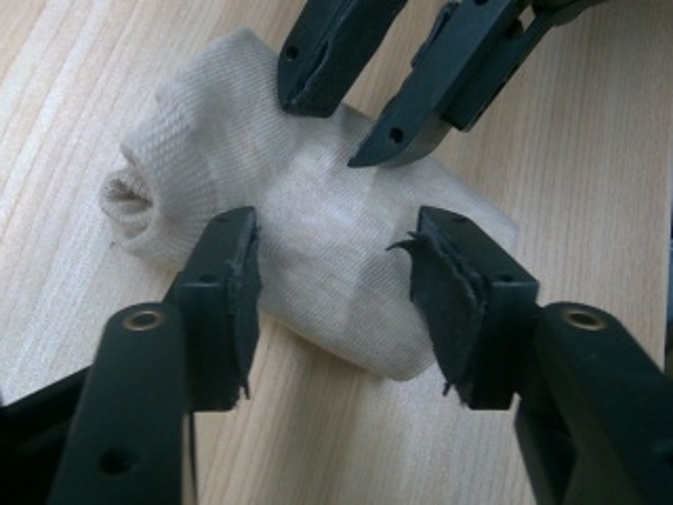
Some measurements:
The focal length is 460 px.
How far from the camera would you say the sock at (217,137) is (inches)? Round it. 4 in
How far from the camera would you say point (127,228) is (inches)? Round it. 4 in
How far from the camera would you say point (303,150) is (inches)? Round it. 4 in
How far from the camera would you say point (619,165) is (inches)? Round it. 6 in
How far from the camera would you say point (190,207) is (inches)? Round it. 4 in
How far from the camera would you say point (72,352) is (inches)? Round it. 5 in
